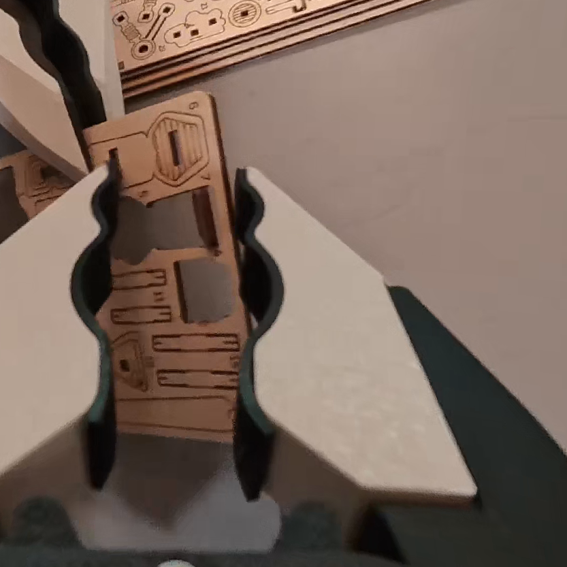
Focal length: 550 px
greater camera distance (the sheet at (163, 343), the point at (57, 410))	The sheet at (163, 343).
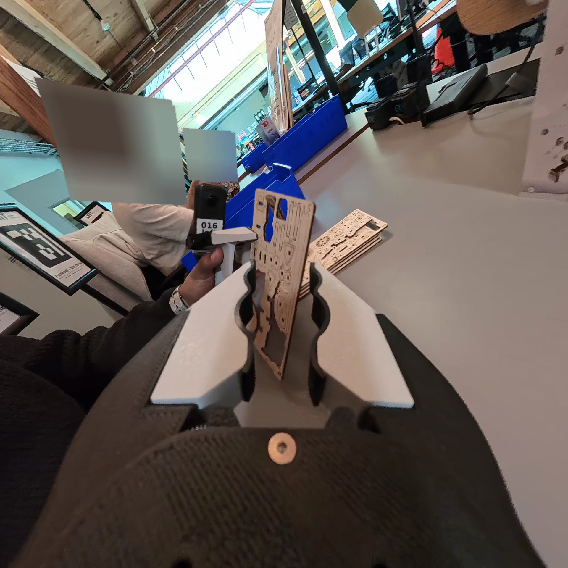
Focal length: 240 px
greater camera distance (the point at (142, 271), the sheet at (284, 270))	The point at (142, 271).
